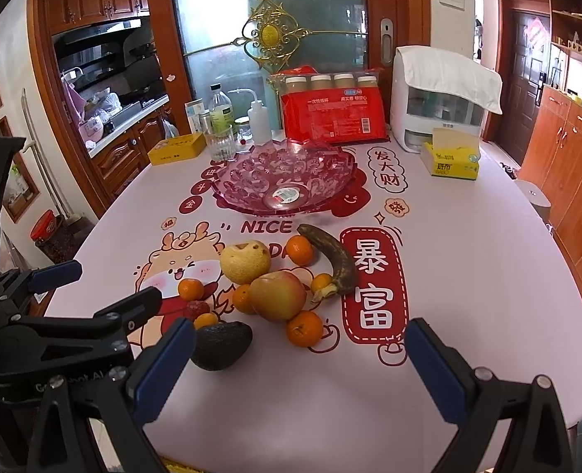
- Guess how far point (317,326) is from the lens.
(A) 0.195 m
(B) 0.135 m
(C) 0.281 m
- (C) 0.281 m
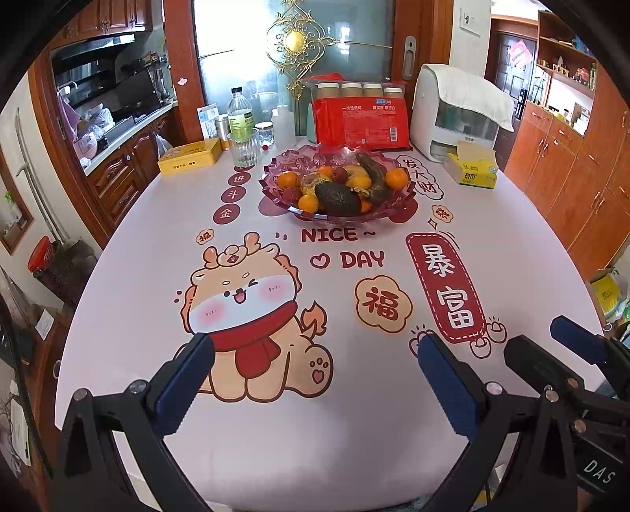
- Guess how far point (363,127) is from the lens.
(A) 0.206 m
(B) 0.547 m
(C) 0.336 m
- (B) 0.547 m
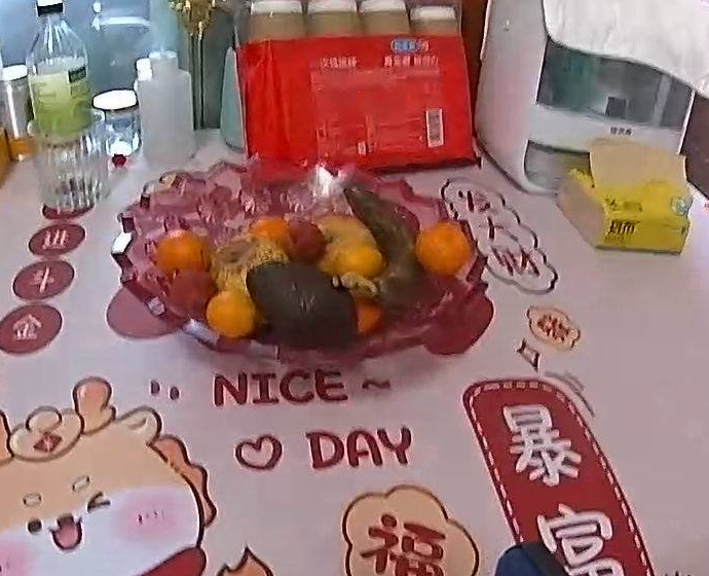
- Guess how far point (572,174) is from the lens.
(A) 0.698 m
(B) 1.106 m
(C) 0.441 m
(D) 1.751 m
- (A) 0.698 m
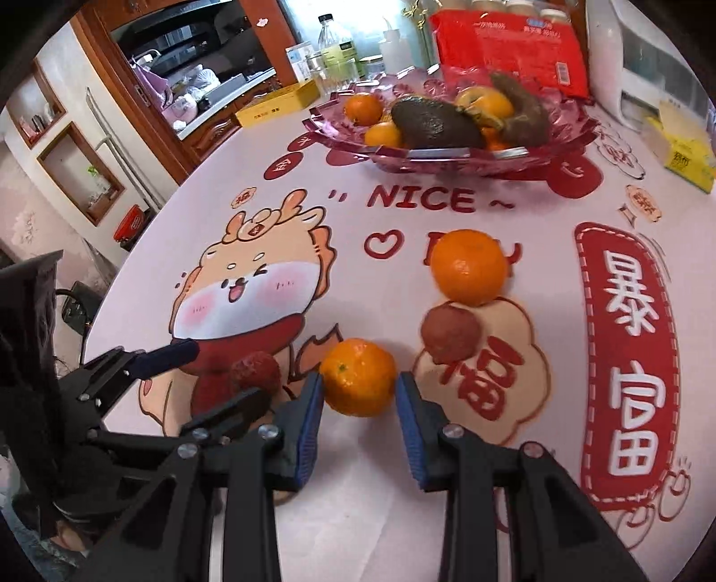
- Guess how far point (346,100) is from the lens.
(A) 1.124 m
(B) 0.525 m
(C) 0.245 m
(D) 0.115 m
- (C) 0.245 m
